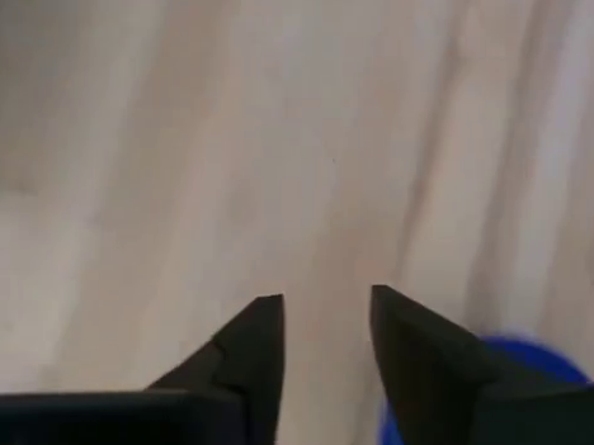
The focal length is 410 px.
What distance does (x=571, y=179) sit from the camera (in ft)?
0.863

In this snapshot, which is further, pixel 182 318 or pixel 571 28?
pixel 571 28

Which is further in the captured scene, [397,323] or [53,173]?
[53,173]

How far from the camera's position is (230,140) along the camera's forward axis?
0.854ft

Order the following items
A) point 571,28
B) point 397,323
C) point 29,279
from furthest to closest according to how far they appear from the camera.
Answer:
point 571,28 → point 29,279 → point 397,323

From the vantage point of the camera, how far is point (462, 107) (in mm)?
267

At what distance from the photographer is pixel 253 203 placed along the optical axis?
25.7cm

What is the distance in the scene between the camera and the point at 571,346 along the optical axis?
25.2 centimetres

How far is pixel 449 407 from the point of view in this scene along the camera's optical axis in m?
0.064

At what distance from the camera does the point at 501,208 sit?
0.854 feet

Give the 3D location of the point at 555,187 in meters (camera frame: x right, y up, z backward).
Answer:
(0.163, 0.022, -0.262)

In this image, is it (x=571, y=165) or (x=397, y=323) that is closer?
(x=397, y=323)

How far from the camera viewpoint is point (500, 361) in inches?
2.55

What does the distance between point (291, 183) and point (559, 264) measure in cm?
17.4

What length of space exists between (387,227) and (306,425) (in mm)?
131

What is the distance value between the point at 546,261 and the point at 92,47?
0.321m

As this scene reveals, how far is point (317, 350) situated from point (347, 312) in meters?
0.029

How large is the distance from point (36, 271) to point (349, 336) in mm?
199

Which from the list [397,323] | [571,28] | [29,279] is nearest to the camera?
[397,323]

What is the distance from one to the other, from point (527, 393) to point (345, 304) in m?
0.206

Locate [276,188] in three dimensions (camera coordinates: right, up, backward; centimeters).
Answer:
(-1.3, 2.1, -25.8)

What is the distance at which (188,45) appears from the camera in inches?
10.51

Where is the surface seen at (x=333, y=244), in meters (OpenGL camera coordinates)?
(0.022, -0.014, -0.258)
